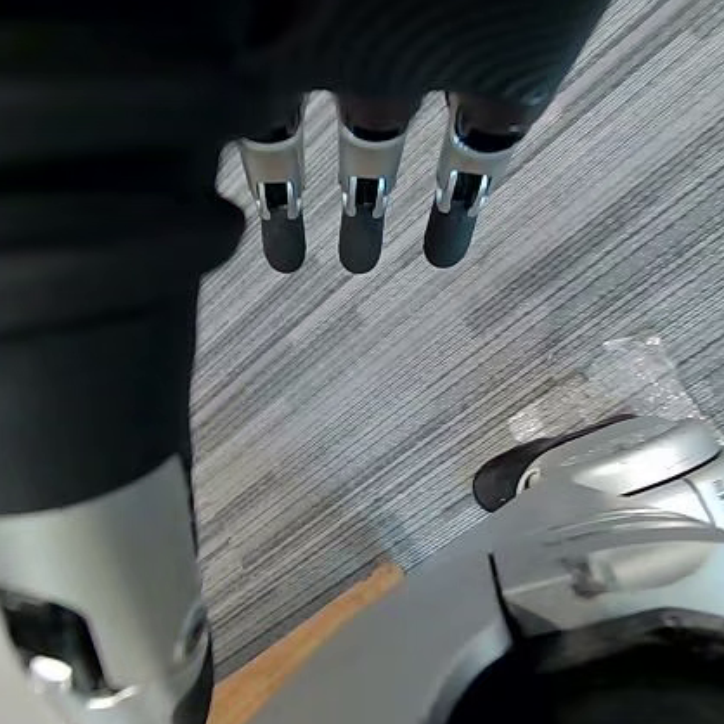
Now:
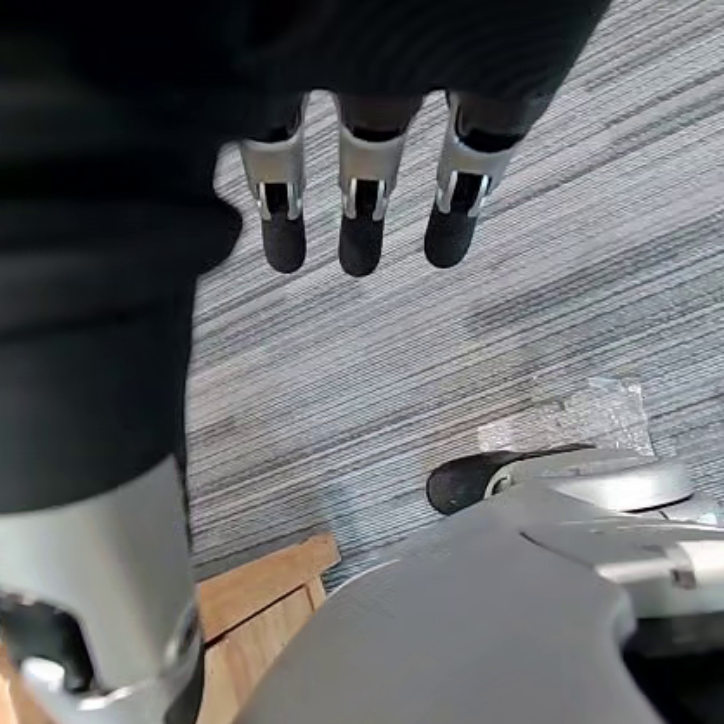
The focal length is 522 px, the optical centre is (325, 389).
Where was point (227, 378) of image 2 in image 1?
[257, 436]
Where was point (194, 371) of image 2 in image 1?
[224, 437]
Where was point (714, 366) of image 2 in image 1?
out of view
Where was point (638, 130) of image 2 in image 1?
[582, 92]
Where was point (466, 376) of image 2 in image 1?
[483, 373]
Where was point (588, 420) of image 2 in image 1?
[614, 383]
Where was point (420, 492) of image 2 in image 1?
[468, 499]
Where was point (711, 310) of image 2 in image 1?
[707, 243]
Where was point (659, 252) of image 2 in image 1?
[638, 201]
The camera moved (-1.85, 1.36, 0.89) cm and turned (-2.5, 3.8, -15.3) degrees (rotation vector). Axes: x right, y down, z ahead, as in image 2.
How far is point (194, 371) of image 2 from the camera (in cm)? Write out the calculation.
Same point in image 1: (224, 437)
Lens distortion: small
Corrected for the turn = (224, 437) rotated by (2.5, -3.8, 15.3) degrees = (182, 382)
Disparity in x = 182 - 194 = -12 px
Pixels from centre = 182 - 325 = -143 px
Depth = (focal length * move right - pixels from centre * move ahead) / disparity = (522 * (-1.85) - (-143) * 0.89) / (-12) = (-965.7 - (-127.27)) / (-12) = -838.43 / (-12) = 69.9 cm
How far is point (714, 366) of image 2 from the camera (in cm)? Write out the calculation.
Same point in image 1: out of view, so can't triangulate
Depth by eye ≈ 53.3 cm
